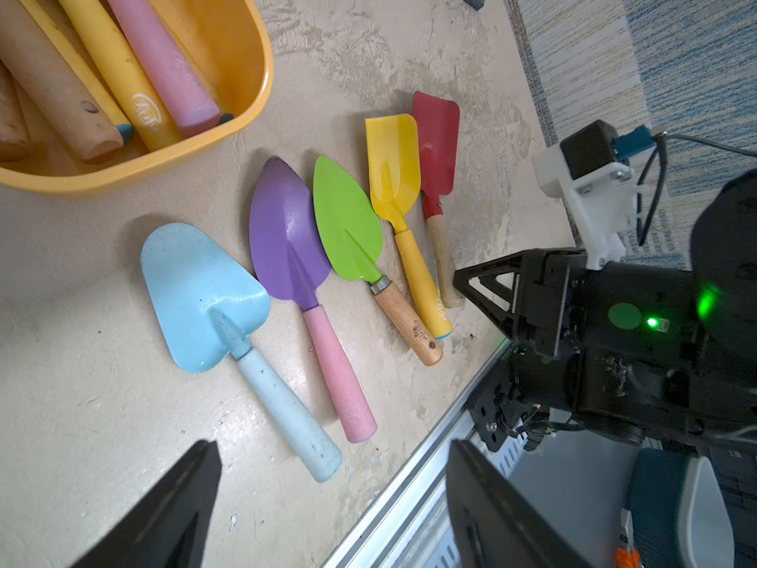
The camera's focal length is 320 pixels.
Question: Quick one, camera's view: which side of the light blue shovel at [213, 304] is closer to the gripper, right or left?
Answer: Right.

Question: From the camera's view, which side of the red shovel at [436, 113] faces away from the light blue shovel at [213, 304], left or right, so a sideways reach there won't hit the light blue shovel at [213, 304]?
Answer: Right.

Question: Someone says the light blue shovel at [213, 304] is farther from the camera than the red shovel at [436, 113]. Are they right?
Answer: No.

Question: If a level laser beam moves downward across the image from its top, which of the light blue shovel at [213, 304] or the red shovel at [436, 113] does it cross first?
Answer: The red shovel.

